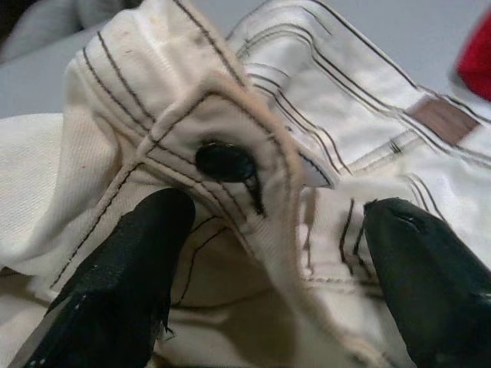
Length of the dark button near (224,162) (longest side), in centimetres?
I'd say 1.5 centimetres.
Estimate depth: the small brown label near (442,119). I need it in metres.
The depth is 0.193 metres.
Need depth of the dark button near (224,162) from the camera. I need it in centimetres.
About 7.9 centimetres from the camera.
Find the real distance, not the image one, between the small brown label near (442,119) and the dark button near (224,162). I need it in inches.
That's roughly 6.9 inches.
